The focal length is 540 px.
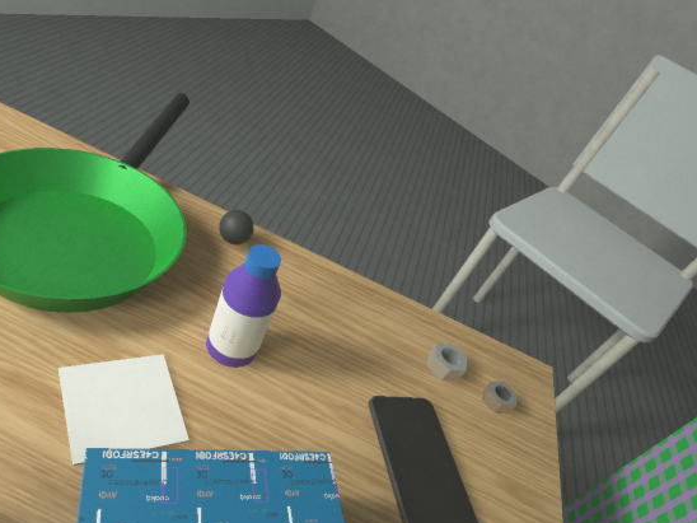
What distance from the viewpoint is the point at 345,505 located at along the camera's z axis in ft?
1.520

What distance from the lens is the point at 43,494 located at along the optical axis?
14.64 inches

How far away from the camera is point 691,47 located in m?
2.403

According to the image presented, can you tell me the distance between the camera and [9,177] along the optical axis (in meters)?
0.569

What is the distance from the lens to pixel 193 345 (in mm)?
526

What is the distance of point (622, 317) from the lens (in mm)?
1229

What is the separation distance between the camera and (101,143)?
1.762 m

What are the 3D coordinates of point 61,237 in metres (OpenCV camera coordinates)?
(-0.312, -0.026, 0.559)

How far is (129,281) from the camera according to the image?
0.549 meters

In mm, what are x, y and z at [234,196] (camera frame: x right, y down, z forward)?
(-392, -219, 1821)

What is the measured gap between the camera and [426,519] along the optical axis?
1.560 ft

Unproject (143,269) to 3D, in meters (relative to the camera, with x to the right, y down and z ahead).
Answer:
(-0.225, 0.008, 0.570)
